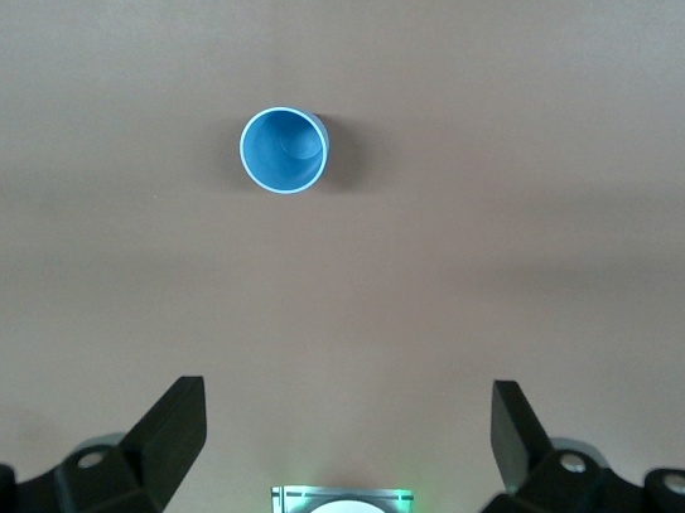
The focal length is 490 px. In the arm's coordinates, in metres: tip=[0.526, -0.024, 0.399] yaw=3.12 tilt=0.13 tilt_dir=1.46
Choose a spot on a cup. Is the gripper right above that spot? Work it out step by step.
Cup: at (285, 140)
Spot straight below the gripper: (376, 179)
Error right in the picture ≈ -0.100 m
Error up in the picture ≈ 0.045 m
Picture right, in the arm's axes = (cos(yaw), sin(yaw)) = (cos(3.12), sin(3.12)) = (-1.000, 0.022)
Picture up, in the arm's axes = (-sin(yaw), cos(yaw)) = (-0.022, -1.000)
Move = error right × picture right + error up × picture up = -0.100 × (-1.000, 0.022) + 0.045 × (-0.022, -1.000) = (0.099, -0.047) m
New position = tip + move = (0.526, -0.024) + (0.099, -0.047) = (0.625, -0.071) m
Length of the move = √(0.099² + (-0.047)²) = 0.110 m
Lined up (within 0.02 m)? 0.110 ≥ 0.02, so no
